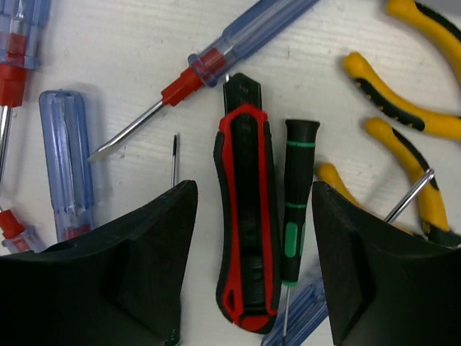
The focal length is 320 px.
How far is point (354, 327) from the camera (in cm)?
7.9
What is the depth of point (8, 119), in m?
0.177
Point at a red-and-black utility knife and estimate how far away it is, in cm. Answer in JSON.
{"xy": [248, 292], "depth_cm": 19.1}
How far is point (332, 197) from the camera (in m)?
0.118
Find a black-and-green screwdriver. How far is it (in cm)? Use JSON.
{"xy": [300, 129], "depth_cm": 17.4}
